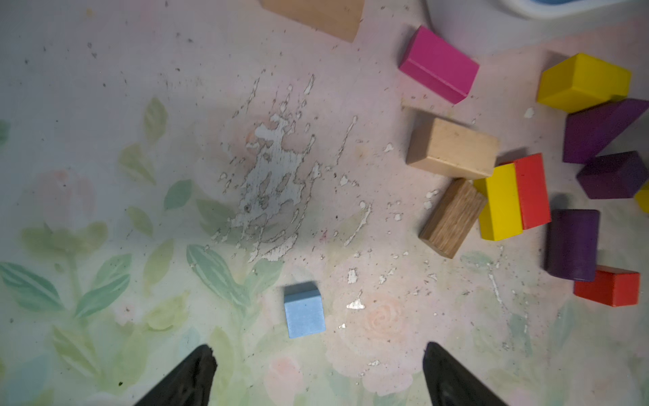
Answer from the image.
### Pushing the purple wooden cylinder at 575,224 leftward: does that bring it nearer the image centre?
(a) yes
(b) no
a

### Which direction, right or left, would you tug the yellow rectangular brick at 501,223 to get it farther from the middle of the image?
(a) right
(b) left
a

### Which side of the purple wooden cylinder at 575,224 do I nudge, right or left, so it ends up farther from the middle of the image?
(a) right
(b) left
b

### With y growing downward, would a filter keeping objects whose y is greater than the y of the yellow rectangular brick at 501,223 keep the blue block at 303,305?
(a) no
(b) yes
b

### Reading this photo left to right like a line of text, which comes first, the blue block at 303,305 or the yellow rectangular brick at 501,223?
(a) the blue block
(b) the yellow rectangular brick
a

